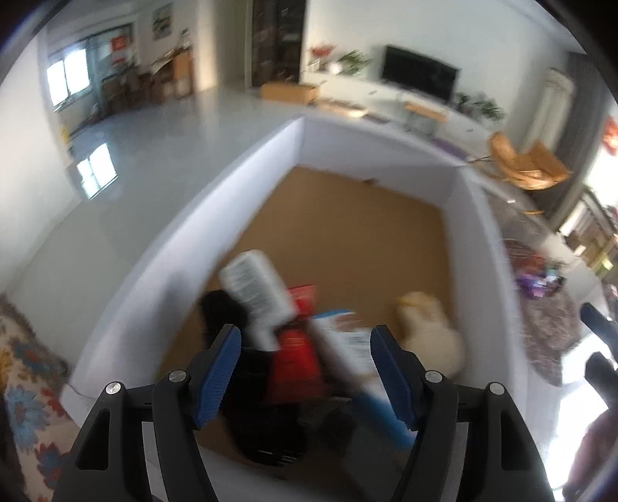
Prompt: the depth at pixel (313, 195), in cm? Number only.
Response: 34.4

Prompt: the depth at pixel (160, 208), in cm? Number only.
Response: 123.2

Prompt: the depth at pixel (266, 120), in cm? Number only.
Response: 203.4

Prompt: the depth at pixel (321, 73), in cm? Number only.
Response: 220.8

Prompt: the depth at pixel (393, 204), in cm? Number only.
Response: 33.8

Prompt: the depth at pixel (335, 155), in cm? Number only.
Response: 35.0

